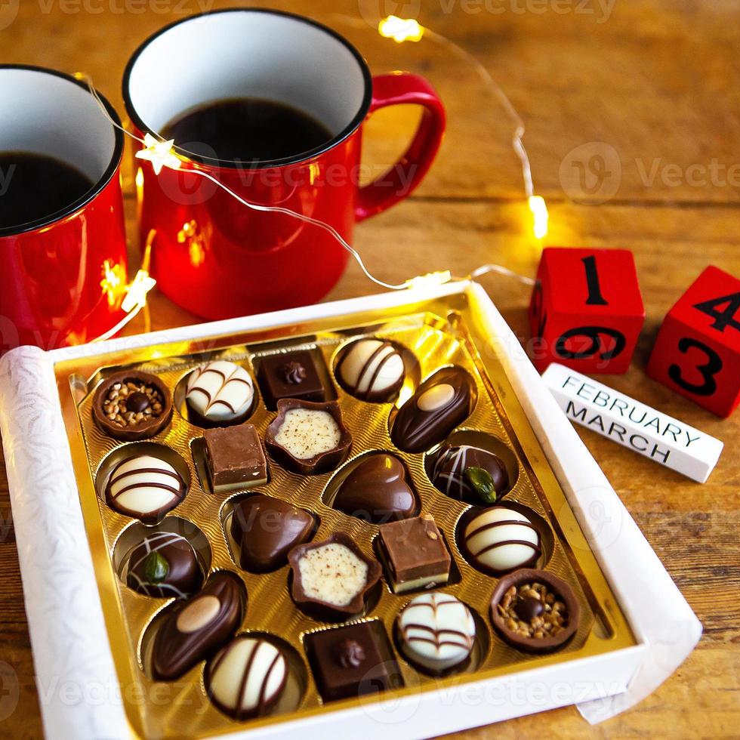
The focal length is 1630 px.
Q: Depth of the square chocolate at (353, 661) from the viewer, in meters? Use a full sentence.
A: Looking through the camera, the square chocolate at (353, 661) is about 0.449m away.
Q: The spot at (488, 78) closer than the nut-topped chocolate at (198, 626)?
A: No.
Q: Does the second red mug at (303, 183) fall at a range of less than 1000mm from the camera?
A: Yes.
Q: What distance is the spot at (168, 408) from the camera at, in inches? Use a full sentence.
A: The estimated depth of the spot at (168, 408) from the camera is 19.9in.
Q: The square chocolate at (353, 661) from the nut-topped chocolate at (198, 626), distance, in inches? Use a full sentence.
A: Measured point to point, the square chocolate at (353, 661) and the nut-topped chocolate at (198, 626) are 1.7in apart.
